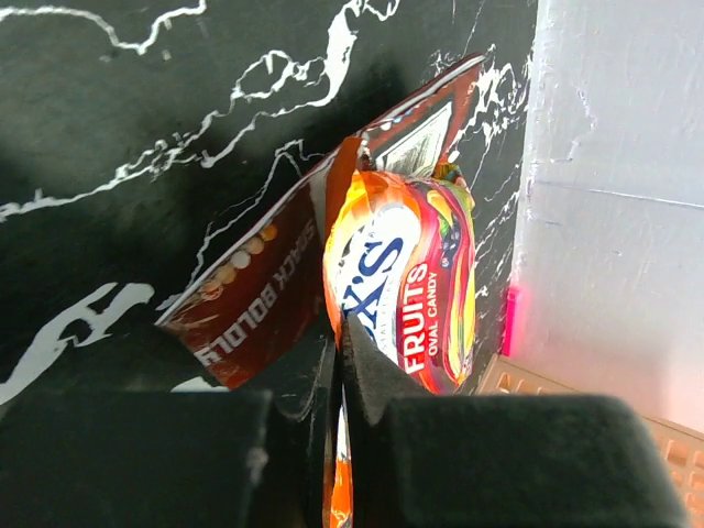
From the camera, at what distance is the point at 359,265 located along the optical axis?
13.2cm

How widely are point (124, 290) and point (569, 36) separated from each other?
36.4cm

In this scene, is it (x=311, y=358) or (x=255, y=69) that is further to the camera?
(x=255, y=69)

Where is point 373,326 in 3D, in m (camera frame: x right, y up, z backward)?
(0.010, -0.020, -0.144)

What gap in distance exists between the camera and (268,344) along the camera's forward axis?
131 mm

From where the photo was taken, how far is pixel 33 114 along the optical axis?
0.087 metres

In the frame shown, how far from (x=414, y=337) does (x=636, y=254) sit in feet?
1.159

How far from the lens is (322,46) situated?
0.147 metres

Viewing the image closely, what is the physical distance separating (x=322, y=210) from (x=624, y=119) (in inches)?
12.87

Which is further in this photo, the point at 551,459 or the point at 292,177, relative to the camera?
the point at 292,177

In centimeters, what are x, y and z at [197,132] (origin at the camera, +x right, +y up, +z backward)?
(-4.0, 3.7, -11.8)

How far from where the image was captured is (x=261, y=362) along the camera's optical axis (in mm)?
131

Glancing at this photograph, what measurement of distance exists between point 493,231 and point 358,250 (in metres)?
0.272

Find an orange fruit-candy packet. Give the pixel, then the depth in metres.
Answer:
[407,286], 0.152 metres

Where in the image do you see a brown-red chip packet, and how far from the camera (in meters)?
(264,308), 0.126 meters

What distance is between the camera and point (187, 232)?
12.5 cm

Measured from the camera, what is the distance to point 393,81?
0.186m

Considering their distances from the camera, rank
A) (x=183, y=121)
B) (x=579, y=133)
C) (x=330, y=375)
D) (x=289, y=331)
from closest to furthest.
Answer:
(x=330, y=375)
(x=183, y=121)
(x=289, y=331)
(x=579, y=133)

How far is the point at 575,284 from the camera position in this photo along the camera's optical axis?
1.515 feet
